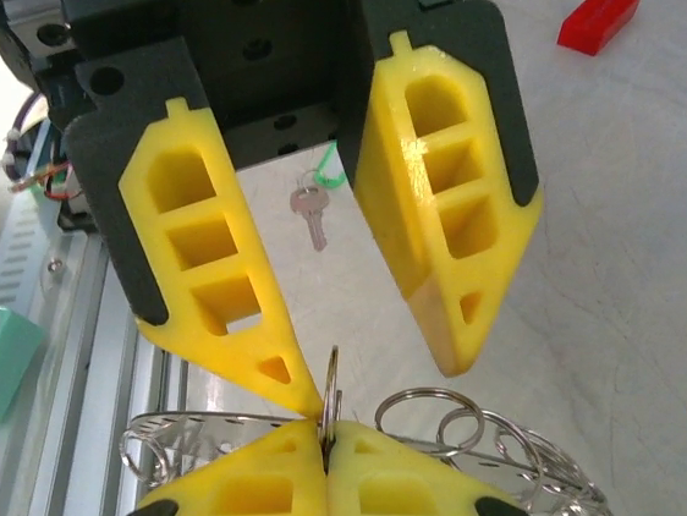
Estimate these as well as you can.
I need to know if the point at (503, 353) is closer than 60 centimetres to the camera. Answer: yes
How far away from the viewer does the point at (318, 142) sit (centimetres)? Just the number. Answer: 14.5
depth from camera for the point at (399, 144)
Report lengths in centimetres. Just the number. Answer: 9.2
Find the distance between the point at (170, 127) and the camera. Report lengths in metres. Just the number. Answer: 0.085
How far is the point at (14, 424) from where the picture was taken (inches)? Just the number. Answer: 10.2
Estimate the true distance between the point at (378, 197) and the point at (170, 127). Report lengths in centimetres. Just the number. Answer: 5.2
